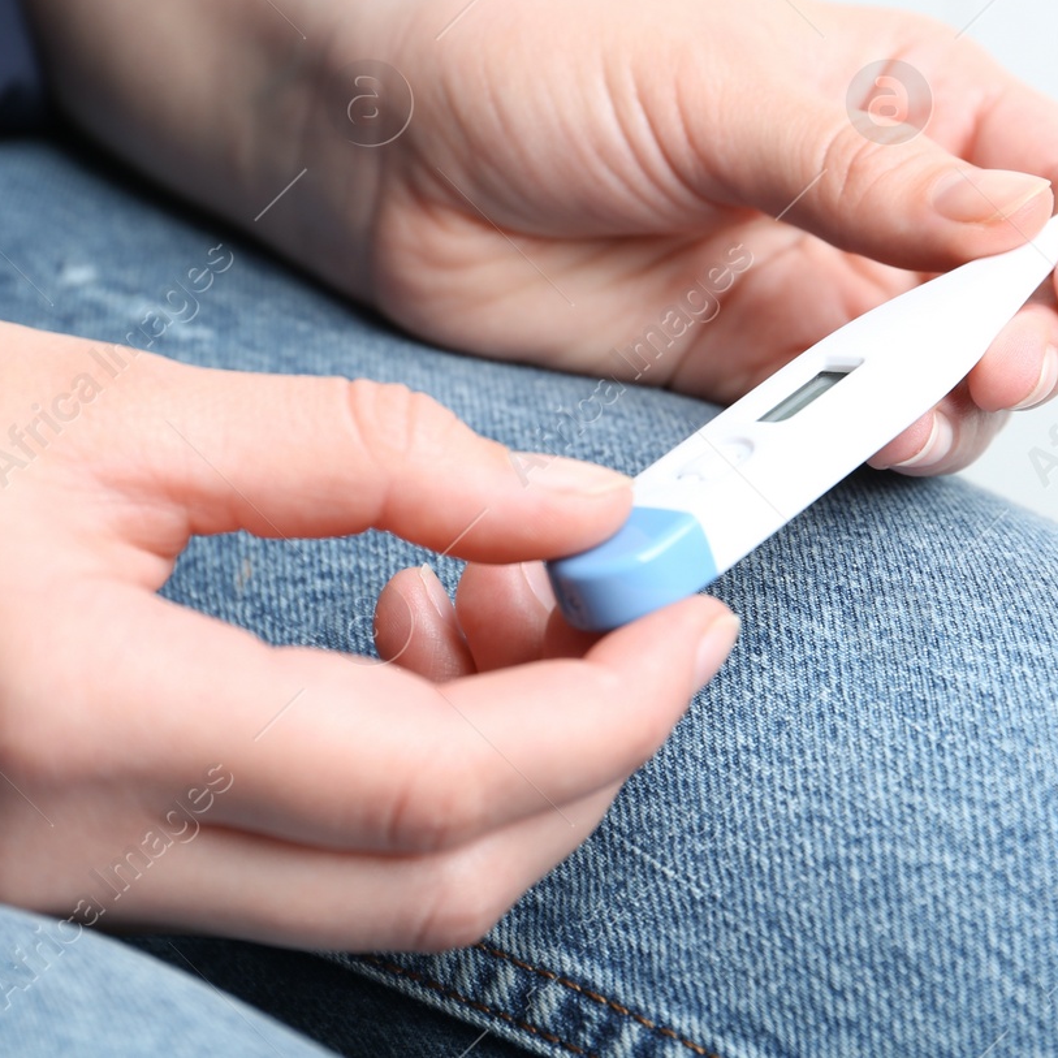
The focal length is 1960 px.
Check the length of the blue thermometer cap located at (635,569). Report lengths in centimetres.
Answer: around 2.3 centimetres
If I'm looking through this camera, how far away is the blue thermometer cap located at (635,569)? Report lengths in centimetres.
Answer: It's about 26.9 centimetres away.
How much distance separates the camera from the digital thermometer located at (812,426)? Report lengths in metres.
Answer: It's 0.298 metres away.
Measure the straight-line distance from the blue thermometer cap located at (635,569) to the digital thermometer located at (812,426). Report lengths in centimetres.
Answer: It comes to 4.4 centimetres.
